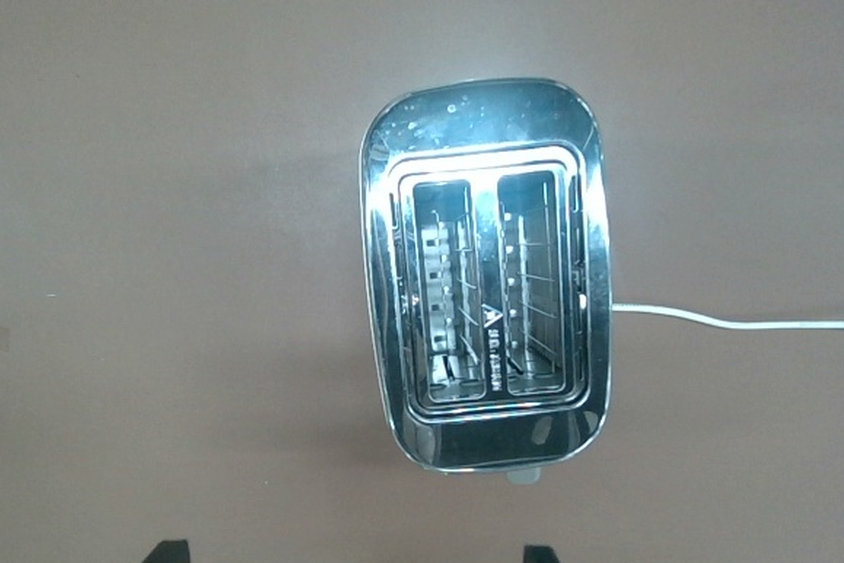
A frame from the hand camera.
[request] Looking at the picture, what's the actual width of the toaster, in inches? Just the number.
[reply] 6.1
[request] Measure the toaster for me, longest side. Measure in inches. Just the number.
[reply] 9.7
